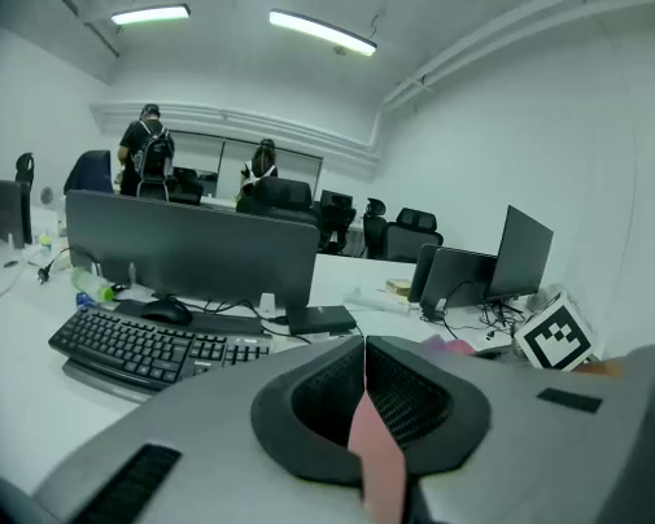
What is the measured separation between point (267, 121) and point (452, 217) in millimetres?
2783

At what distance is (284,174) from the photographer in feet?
10.776

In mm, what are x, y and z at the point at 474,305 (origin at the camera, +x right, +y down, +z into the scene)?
(653, 216, 734)

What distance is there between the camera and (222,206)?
105.92 inches

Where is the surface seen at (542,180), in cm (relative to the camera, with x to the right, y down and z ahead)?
(147.9, -54.3, 79.2)

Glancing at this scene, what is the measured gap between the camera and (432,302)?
66.7 centimetres

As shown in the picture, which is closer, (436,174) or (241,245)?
(241,245)

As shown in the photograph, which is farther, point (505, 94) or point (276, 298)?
point (505, 94)

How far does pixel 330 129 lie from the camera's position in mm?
2781

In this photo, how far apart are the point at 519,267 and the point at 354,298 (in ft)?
2.333

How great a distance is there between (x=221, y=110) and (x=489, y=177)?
11.100 ft

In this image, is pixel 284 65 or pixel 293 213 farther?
pixel 284 65

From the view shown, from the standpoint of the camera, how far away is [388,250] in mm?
1669

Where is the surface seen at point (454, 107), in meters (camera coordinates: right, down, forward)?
(1.408, -1.798, 1.544)

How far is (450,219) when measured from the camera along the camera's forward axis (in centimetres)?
168.5

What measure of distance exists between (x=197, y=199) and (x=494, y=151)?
10.398 ft

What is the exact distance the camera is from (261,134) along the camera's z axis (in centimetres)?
284.6

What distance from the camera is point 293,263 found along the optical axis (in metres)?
0.521

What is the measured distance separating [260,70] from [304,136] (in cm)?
136.0

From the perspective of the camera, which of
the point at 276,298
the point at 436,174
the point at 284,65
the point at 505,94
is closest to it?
the point at 276,298

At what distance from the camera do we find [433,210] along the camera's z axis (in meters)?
1.916

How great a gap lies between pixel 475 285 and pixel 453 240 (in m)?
1.171

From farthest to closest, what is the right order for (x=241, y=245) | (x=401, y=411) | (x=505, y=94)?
(x=505, y=94) > (x=241, y=245) > (x=401, y=411)
